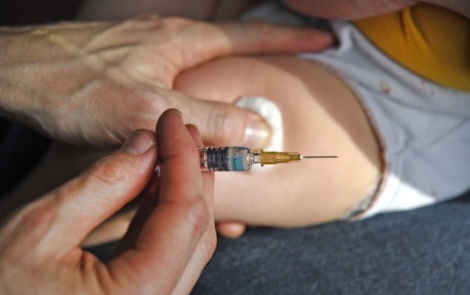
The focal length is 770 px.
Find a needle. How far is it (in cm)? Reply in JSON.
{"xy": [317, 157], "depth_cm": 35.0}
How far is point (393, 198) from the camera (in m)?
0.429
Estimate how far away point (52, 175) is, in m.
0.433
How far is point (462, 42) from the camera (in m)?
0.366
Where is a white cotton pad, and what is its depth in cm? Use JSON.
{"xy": [268, 117], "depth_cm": 40.0}
